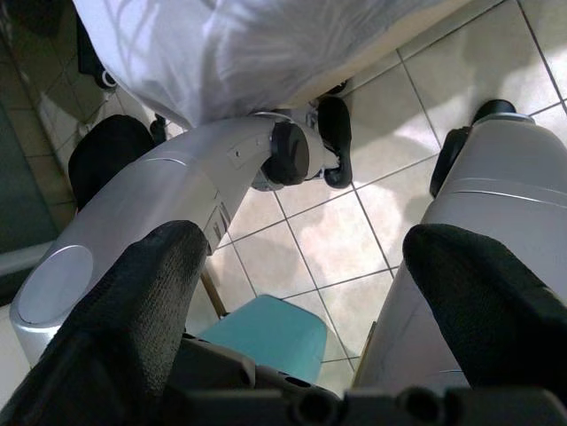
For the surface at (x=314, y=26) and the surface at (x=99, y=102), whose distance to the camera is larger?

the surface at (x=99, y=102)

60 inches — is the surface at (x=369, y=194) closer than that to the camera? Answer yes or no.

yes

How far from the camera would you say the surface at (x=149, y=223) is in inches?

about 9.5 inches

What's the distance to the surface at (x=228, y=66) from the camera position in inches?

about 13.7 inches

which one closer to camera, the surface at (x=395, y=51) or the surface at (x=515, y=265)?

the surface at (x=515, y=265)

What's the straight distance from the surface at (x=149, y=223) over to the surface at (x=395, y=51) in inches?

about 22.0 inches

